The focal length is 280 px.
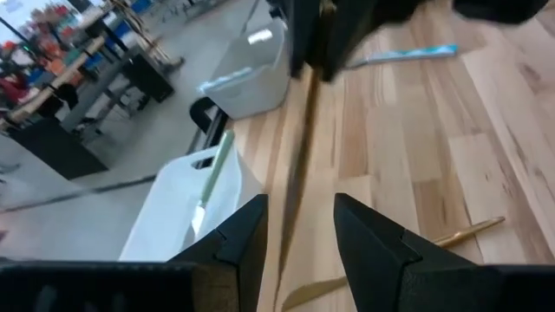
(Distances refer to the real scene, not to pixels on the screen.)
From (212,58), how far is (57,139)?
190.0 centimetres

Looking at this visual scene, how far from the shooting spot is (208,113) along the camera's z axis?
61.1 cm

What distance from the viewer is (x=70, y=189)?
10.255 ft

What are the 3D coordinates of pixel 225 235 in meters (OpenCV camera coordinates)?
(-0.014, 0.019, 0.070)

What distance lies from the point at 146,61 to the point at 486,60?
137.94 inches

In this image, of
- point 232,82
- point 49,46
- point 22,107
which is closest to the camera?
point 232,82

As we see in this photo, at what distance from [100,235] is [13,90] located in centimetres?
182.5

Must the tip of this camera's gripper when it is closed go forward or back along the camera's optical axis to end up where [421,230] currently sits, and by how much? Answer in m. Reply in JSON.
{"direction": "forward", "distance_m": 0.157}

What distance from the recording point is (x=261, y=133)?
494 millimetres

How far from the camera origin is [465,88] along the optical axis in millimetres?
342

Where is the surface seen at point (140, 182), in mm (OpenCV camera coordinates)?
(-1219, 212, 2463)

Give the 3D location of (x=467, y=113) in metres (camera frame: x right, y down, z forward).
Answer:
(0.216, -0.051, 0.319)

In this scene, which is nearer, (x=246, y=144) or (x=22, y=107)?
(x=246, y=144)

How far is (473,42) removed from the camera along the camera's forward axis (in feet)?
1.25

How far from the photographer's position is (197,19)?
5092 mm

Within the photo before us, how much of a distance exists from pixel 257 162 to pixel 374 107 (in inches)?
7.56

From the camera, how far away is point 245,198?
348 mm

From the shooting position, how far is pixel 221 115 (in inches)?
22.22

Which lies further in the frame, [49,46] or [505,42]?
[49,46]

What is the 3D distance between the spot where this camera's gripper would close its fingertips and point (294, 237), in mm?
231

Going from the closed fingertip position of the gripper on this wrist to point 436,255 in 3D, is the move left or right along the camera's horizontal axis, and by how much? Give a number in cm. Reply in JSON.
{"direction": "right", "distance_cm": 2.5}

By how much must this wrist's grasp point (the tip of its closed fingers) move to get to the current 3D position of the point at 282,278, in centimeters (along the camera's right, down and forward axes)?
(-0.7, 11.1, 19.3)

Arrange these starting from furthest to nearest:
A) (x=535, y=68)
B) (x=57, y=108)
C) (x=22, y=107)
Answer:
(x=57, y=108)
(x=22, y=107)
(x=535, y=68)

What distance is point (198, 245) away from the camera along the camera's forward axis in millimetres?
65

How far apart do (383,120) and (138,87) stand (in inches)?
140.64

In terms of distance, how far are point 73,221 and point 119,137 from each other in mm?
1154

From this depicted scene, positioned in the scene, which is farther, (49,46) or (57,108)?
(49,46)
